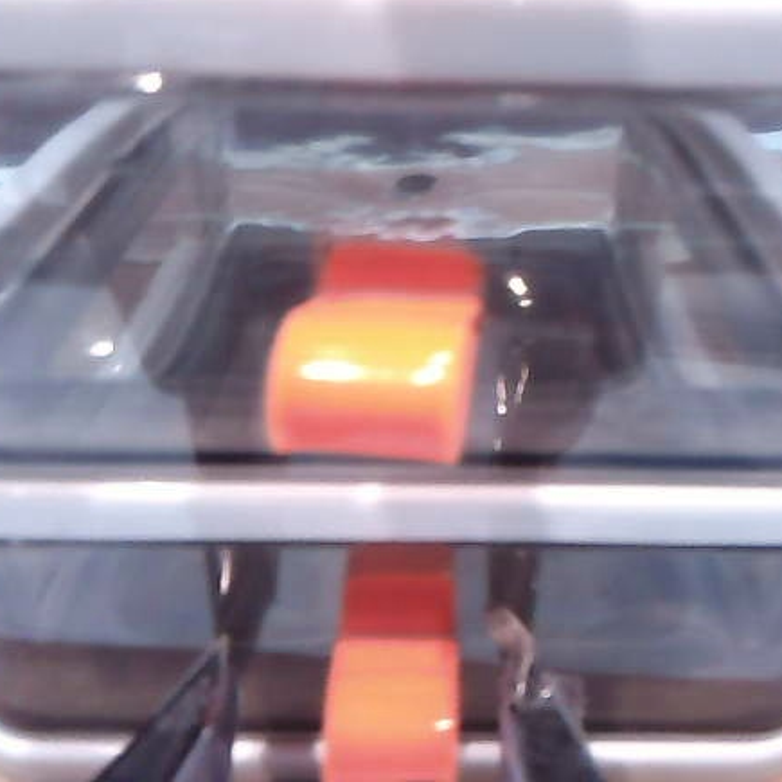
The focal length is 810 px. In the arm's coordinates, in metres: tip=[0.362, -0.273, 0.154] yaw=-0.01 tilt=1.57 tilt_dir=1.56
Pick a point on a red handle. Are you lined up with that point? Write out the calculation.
Red handle: pixel (392, 712)
Where the gripper would land, going straight down: (370, 679)
Gap right in the picture: about 0.003 m
Gap up in the picture: about -0.003 m
Picture right, in the arm's axes = (cos(yaw), sin(yaw)) = (cos(-0.01), sin(-0.01)) = (1.000, -0.010)
Picture up, in the arm's axes = (-sin(yaw), cos(yaw)) = (0.010, 1.000)
Move = gap right * picture right + gap up * picture up = 0.003 * (1.000, -0.010) + (-0.003) * (0.010, 1.000) = (0.003, -0.003) m
New position = tip + move = (0.362, -0.273) + (0.003, -0.003) = (0.365, -0.276) m
Length of the move = sqrt(0.003^2 + (-0.003)^2) = 0.004 m
Lined up (within 0.02 m)? 0.004 < 0.02, so yes
